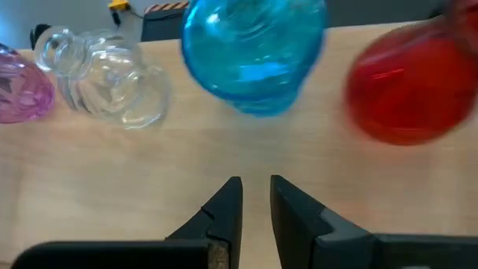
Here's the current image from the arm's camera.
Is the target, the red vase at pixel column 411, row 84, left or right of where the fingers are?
right
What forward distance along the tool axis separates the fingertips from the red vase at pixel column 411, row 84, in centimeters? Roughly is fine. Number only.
3
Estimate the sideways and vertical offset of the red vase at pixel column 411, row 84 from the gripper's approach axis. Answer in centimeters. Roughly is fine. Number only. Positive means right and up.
(7, 4)
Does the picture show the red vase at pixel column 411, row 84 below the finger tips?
no
